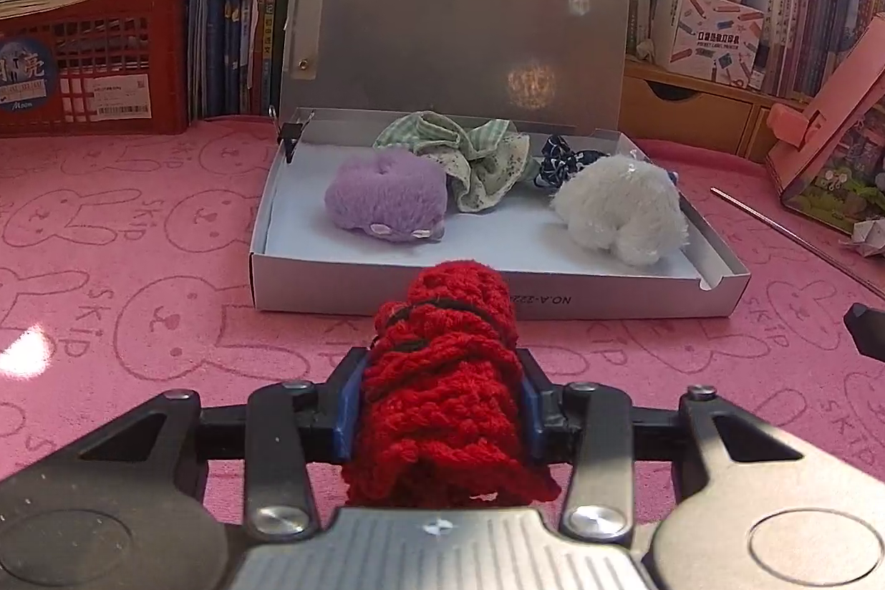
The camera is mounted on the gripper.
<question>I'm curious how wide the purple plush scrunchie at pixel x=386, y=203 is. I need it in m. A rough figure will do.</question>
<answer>It measures about 0.07 meters.</answer>
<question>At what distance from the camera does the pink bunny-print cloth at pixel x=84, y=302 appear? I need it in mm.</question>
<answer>Roughly 247 millimeters from the viewpoint.</answer>
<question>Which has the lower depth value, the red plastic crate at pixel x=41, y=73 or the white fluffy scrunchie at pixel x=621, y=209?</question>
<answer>Should be the white fluffy scrunchie.</answer>
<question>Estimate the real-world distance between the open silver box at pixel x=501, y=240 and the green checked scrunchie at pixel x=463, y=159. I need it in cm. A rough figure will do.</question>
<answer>About 7 centimeters.</answer>
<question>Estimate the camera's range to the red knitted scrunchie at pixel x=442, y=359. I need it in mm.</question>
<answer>123 millimeters or so.</answer>
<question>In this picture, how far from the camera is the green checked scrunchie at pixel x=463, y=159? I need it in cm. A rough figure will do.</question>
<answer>Close to 38 centimeters.</answer>
